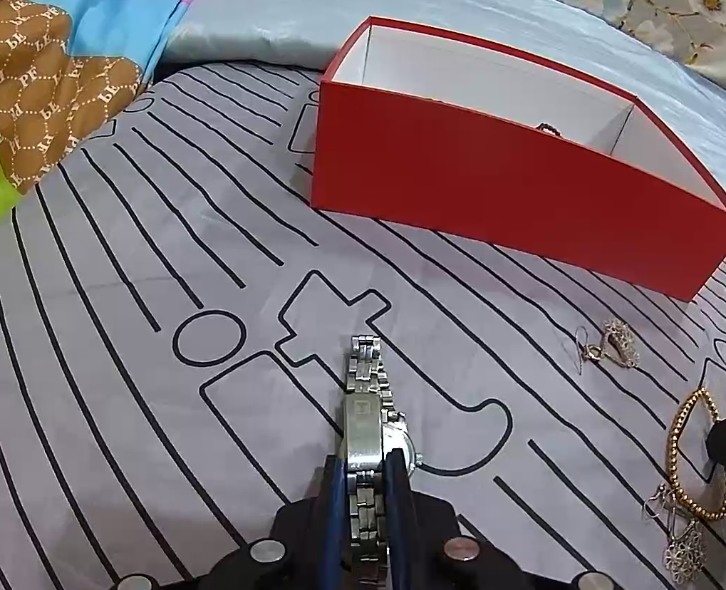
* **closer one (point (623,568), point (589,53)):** Point (623,568)
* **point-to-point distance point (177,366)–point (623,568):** 173 millimetres
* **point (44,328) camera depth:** 140 millimetres
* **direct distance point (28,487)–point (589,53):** 826 millimetres
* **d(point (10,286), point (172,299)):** 85 millimetres
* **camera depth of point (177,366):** 140 millimetres
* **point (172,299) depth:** 159 millimetres
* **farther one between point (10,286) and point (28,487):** Point (10,286)
